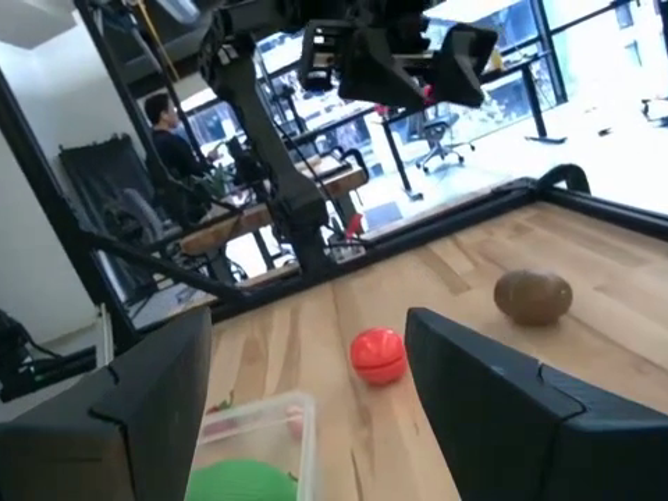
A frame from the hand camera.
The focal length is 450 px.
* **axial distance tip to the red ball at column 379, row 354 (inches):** 11
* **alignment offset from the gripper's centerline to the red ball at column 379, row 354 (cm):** right: 8, down: 19
